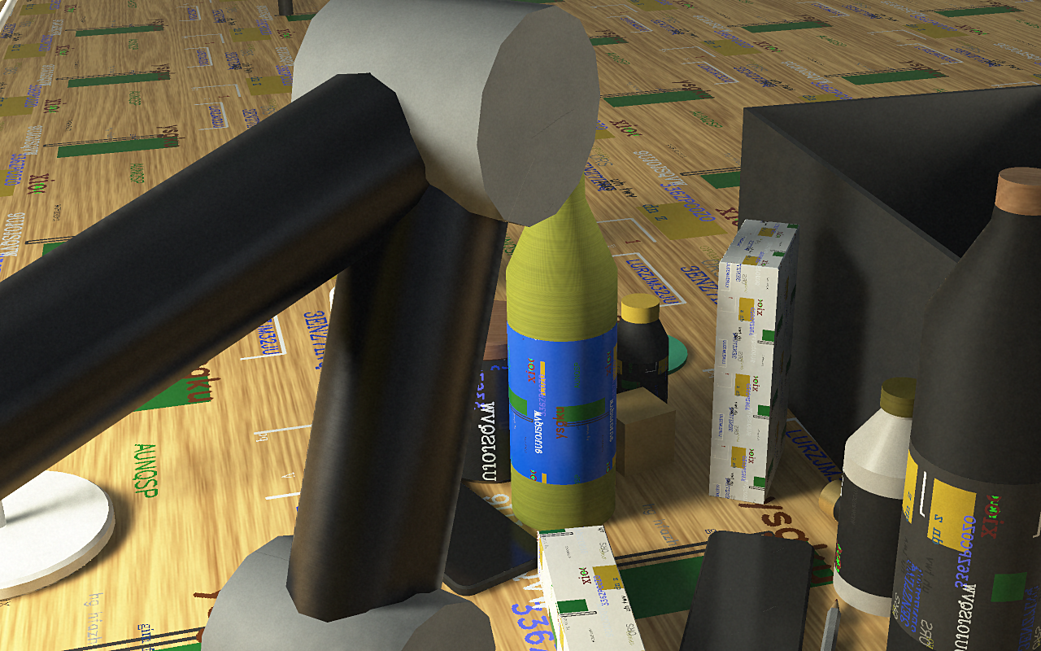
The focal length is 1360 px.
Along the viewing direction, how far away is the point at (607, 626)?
811 mm
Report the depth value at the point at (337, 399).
564 mm
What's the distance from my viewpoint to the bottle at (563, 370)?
912 mm
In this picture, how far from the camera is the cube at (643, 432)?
1027 mm
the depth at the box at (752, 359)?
951 mm
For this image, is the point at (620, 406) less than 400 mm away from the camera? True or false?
False
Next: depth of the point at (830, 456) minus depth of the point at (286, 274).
531 mm
